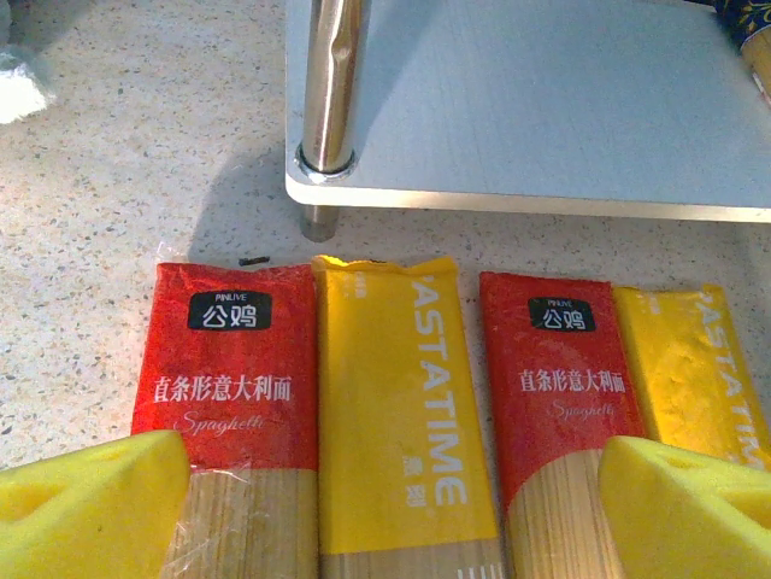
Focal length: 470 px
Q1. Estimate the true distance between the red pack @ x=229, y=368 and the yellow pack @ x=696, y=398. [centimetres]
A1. 25.5 cm

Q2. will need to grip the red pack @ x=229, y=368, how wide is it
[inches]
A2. 3.2 in

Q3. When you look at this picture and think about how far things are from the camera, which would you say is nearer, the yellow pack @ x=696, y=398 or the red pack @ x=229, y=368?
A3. The red pack

